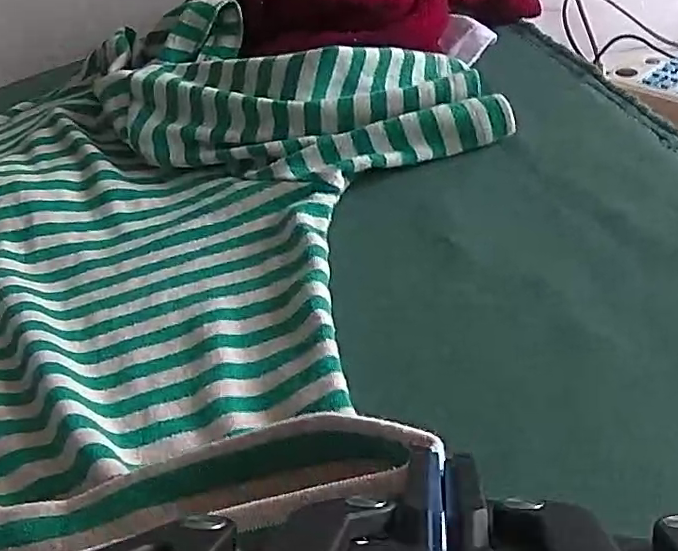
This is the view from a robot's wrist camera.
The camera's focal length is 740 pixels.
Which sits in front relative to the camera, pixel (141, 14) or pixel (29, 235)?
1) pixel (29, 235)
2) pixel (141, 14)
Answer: 1)
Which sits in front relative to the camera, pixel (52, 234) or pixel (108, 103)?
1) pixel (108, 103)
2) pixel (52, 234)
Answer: 2)
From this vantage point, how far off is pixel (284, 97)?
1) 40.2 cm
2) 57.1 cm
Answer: 1)
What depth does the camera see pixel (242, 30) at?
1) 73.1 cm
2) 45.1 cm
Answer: 2)
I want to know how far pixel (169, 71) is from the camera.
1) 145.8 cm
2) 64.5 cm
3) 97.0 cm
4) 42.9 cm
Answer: 4)
